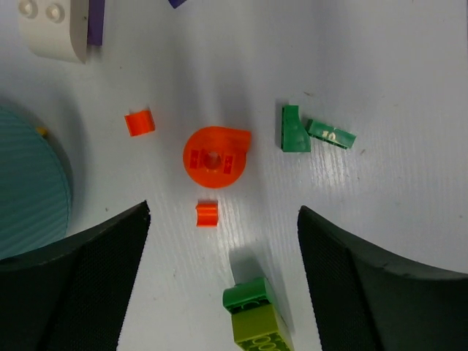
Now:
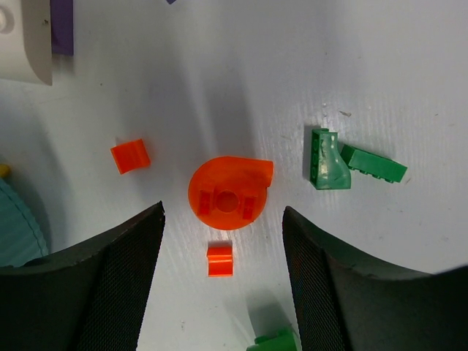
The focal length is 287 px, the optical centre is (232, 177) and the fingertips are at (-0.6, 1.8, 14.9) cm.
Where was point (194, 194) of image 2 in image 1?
[187, 154]
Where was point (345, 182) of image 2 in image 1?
[306, 146]
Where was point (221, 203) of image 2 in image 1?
[207, 160]
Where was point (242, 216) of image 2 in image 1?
[223, 171]
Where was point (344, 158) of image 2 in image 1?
[305, 127]
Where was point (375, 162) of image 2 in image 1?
[330, 130]
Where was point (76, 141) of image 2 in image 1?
[98, 110]
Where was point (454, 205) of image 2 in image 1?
[403, 174]
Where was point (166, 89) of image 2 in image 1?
[170, 72]
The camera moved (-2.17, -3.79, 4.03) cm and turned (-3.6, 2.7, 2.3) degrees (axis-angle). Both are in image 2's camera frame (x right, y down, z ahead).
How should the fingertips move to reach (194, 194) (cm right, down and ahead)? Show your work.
Match in image 1: (187, 154)
Lens distortion: small
Corrected for the turn = (187, 154) rotated by (3.6, -2.7, -2.3) degrees = (171, 138)
Parallax in y = 138 - 194 = -56 px
Pixels from centre = 138 - 177 = -39 px
Depth = (focal length * move down - pixels from centre * move ahead) / parallax = (287 * (-3.79) - (-39) * 4.03) / (-56) = (-1087.73 - (-157.17)) / (-56) = -930.56 / (-56) = 16.6 cm
Right of the camera = (x - centre x) * depth / focal length = (194 - 232) * 16.6 / 287 = -2.2 cm
Down from the camera = (y - centre y) * depth / focal length = (194 - 177) * 16.6 / 287 = 1.0 cm
Offset = (right, down, depth) - fingertips = (-2.2, 1.0, 16.6) - (-0.6, 1.8, 14.9) = (-1.6, -0.8, 1.7) cm
Between the fingers? no
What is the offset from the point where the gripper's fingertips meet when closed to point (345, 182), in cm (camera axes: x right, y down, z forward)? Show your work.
Match in image 1: (306, 146)
Lens distortion: small
Corrected for the turn = (306, 146) rotated by (3.6, -2.7, -2.3) degrees = (291, 125)
Parallax in y = 125 - 182 = -57 px
Pixels from centre = 125 - 177 = -52 px
Depth = (focal length * move down - pixels from centre * move ahead) / parallax = (287 * (-3.79) - (-52) * 4.03) / (-57) = (-1087.73 - (-209.56)) / (-57) = -878.17 / (-57) = 15.4 cm
Right of the camera = (x - centre x) * depth / focal length = (345 - 232) * 15.4 / 287 = 6.1 cm
Down from the camera = (y - centre y) * depth / focal length = (182 - 177) * 15.4 / 287 = 0.3 cm
Offset = (right, down, depth) - fingertips = (6.1, 0.3, 15.4) - (-0.6, 1.8, 14.9) = (6.7, -1.5, 0.5) cm
Between the fingers? no
